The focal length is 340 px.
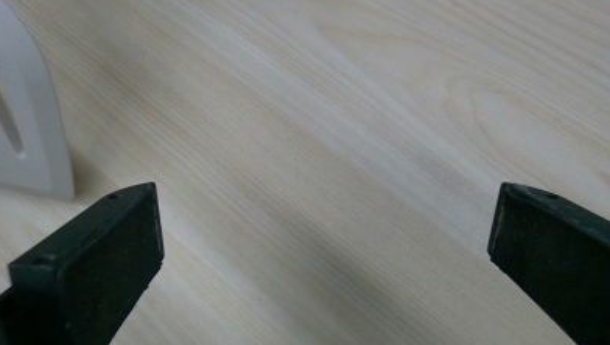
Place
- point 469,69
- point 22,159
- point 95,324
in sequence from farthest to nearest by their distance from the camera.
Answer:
point 469,69, point 22,159, point 95,324

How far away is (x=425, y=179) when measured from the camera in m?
0.163

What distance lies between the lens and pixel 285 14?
0.620 feet

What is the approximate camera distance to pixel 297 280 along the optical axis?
0.152 m

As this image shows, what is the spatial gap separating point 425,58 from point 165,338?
0.612 feet

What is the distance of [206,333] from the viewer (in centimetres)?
14.7

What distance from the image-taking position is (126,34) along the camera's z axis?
7.39 inches

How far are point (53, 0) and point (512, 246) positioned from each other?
0.850 ft

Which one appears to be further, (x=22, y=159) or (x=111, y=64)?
(x=111, y=64)

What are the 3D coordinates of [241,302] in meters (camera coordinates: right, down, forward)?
(-0.028, 0.058, 0.150)

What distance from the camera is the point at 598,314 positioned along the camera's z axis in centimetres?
6.6

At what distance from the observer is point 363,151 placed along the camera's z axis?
0.168 m

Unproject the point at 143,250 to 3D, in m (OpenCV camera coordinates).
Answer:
(-0.038, 0.018, 0.077)

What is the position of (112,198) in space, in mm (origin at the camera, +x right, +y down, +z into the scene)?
(-46, 6, 80)

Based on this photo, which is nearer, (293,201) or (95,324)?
(95,324)

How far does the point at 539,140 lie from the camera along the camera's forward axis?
0.167m

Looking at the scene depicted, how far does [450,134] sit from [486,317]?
0.085 metres

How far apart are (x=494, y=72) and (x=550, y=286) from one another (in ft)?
0.441

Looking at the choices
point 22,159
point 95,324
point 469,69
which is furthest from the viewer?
point 469,69

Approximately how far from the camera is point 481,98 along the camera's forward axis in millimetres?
174

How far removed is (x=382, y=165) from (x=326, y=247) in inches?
1.90

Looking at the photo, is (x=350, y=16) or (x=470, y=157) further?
(x=350, y=16)

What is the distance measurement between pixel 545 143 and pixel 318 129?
11.1 centimetres
